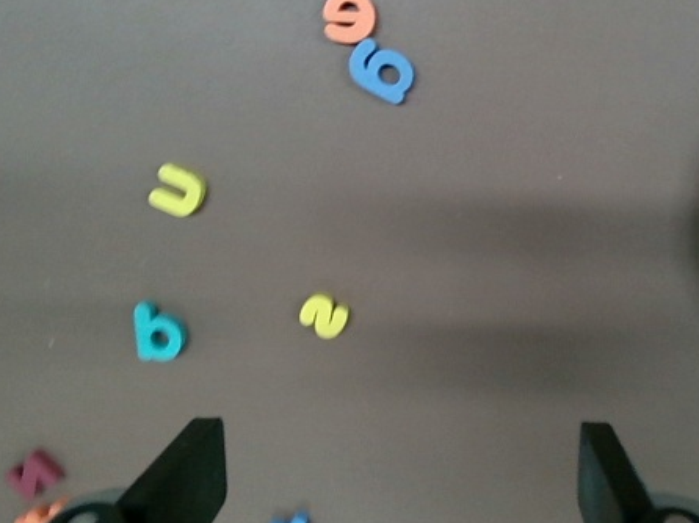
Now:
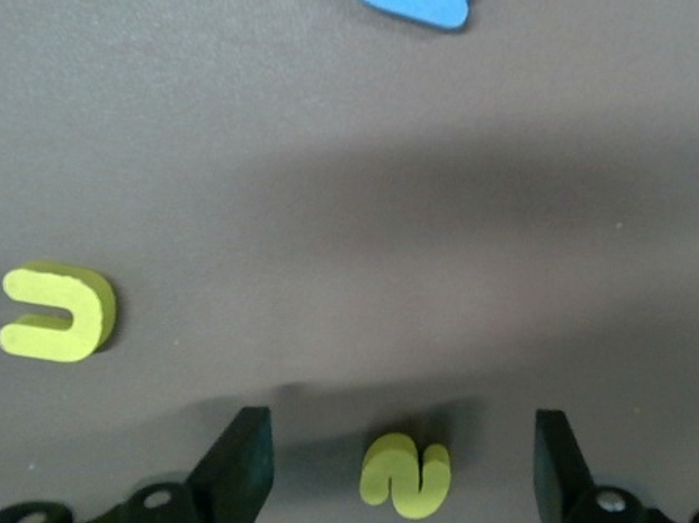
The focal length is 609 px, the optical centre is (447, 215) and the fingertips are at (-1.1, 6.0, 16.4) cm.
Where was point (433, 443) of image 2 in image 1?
[342, 302]
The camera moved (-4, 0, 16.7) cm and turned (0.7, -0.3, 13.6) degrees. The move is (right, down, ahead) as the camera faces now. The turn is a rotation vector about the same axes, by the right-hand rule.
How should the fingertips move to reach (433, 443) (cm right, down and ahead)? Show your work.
Match in image 1: (342, 302)
Lens distortion: small
With the camera's turn undone = (342, 302) rotated by (-0.7, 0.3, -13.6) degrees = (369, 331)
Disparity in y = 331 − 443 = -112 px
Pixels from centre = 331 − 215 = 116 px
Depth = (focal length × move down − pixels from centre × move ahead) ÷ disparity = (609 × 0 − 116 × 16.7) ÷ (-112) = (0 − 1937.2) ÷ (-112) = -1937.2 ÷ (-112) = 17.3 cm
Right of the camera = (x − centre x) × depth ÷ focal length = (433 − 447) × 17.3 ÷ 609 = -0.4 cm
Down from the camera = (y − centre y) × depth ÷ focal length = (443 − 215) × 17.3 ÷ 609 = 6.5 cm
Offset = (right, down, depth) − fingertips = (-0.4, 6.5, 17.3) − (-1.1, 6.0, 16.4) = (0.7, 0.5, 0.9) cm
Between the fingers? maybe
